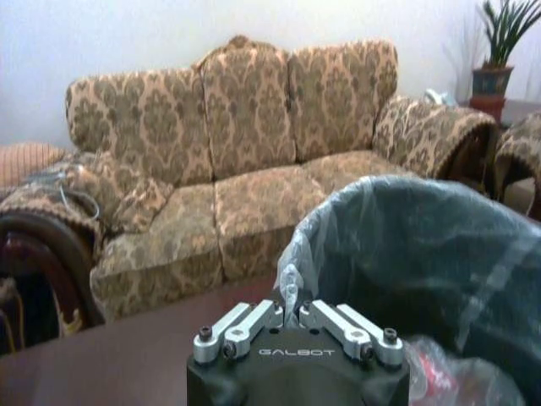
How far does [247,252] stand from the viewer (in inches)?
47.53

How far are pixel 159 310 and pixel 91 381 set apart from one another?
0.646 feet

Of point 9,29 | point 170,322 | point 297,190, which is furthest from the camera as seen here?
point 9,29

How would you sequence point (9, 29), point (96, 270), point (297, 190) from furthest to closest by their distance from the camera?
point (9, 29) → point (297, 190) → point (96, 270)

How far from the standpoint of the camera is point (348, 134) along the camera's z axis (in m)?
1.828

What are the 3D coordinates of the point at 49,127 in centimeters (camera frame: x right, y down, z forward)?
(-144.4, -37.4, 174.7)

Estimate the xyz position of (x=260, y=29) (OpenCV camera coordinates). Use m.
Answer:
(-0.095, -0.910, 1.888)

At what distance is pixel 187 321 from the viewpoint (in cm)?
74.8

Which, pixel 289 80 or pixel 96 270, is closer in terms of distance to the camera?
pixel 96 270

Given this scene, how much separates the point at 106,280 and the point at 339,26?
6.241 ft

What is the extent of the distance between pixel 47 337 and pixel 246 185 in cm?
108.2

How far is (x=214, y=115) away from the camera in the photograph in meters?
1.666

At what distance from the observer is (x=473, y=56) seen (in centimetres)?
234.2

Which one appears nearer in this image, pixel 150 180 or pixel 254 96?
pixel 150 180

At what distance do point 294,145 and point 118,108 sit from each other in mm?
1046

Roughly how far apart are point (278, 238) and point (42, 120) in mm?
1655

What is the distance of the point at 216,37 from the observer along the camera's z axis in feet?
6.025

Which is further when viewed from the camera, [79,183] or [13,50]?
[13,50]

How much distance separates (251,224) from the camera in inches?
48.10

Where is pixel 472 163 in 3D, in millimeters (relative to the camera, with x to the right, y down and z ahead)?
(1024, -161, 1413)

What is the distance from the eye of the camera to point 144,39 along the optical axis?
173.8 cm

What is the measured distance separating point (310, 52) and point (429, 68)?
3.924 ft

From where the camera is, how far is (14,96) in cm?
166.3
